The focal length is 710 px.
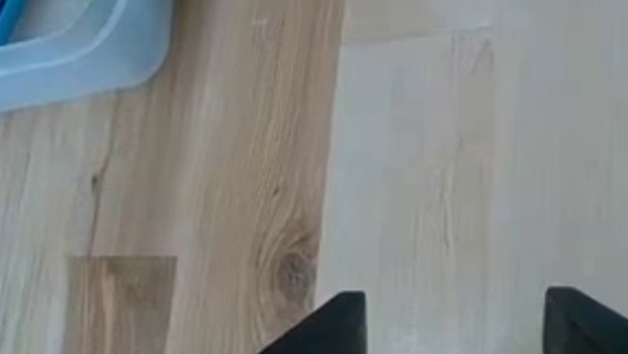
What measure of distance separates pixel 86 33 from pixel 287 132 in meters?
0.059

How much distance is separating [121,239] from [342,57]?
0.274ft

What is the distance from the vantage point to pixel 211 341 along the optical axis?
0.621ft

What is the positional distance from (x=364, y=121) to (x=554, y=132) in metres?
0.050

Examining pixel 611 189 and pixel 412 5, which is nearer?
pixel 611 189

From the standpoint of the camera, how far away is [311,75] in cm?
20.0

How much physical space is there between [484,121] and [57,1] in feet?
0.530

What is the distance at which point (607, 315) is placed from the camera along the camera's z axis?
0.089 m

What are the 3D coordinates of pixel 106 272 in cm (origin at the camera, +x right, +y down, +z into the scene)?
(-6.0, 2.8, 21.3)

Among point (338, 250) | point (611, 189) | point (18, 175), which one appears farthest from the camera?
point (18, 175)

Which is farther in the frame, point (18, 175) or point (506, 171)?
point (18, 175)

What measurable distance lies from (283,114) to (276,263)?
0.042m

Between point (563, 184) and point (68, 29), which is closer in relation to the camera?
point (563, 184)

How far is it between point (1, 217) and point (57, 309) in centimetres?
4.3

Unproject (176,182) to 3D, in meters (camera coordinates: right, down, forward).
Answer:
(-0.039, 0.002, 0.211)

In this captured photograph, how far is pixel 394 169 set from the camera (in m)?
0.179

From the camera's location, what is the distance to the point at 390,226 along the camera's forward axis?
0.575 ft

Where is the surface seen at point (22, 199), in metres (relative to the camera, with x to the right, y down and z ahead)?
(-0.092, 0.008, 0.238)

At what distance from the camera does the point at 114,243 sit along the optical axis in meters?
0.215

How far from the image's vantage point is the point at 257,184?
198 mm

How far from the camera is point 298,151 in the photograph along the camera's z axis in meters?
0.195

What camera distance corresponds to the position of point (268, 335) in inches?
7.16

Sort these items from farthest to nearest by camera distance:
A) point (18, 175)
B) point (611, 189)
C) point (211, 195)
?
point (18, 175), point (211, 195), point (611, 189)
